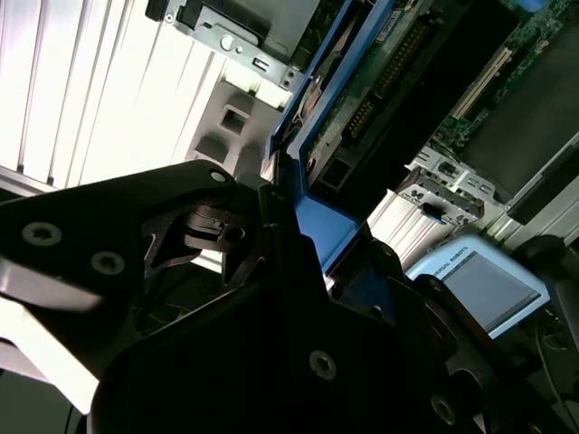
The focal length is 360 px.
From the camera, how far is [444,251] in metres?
0.52

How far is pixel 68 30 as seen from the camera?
1.288ft

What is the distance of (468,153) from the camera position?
1.423 feet

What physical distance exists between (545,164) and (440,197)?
0.297 ft

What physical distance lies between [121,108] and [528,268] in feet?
2.06

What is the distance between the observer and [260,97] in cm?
43.1

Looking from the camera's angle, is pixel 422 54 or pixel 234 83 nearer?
pixel 422 54

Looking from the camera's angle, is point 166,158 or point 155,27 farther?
point 166,158

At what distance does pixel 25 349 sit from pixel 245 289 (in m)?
0.04

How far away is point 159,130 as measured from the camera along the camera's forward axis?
0.45 meters

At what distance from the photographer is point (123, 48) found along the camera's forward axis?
15.85 inches

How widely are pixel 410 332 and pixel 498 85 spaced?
42.5cm

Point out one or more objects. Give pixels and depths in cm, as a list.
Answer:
- blue rail (330, 227): 13.1 cm

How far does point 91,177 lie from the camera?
48.9cm

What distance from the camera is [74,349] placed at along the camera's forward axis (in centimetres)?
6.1

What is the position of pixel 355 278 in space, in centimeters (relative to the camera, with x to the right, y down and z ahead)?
(2.4, 2.2, 12.7)

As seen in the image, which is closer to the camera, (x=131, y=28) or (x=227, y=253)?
(x=227, y=253)

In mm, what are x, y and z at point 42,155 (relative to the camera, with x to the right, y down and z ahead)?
(-328, -80, 471)
